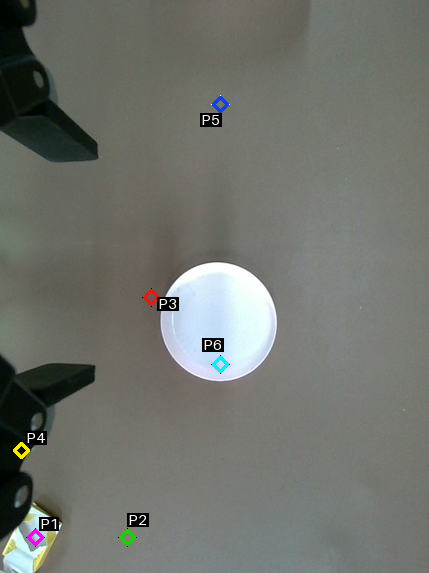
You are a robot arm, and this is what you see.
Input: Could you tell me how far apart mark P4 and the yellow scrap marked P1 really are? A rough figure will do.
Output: 28 inches
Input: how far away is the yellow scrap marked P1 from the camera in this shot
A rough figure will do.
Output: 25 inches
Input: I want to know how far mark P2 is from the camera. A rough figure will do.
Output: 24 inches
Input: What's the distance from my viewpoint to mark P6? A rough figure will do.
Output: 22 inches
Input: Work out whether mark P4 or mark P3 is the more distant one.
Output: mark P3
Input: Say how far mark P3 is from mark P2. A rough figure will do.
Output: 17 inches
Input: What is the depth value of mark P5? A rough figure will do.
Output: 22 inches
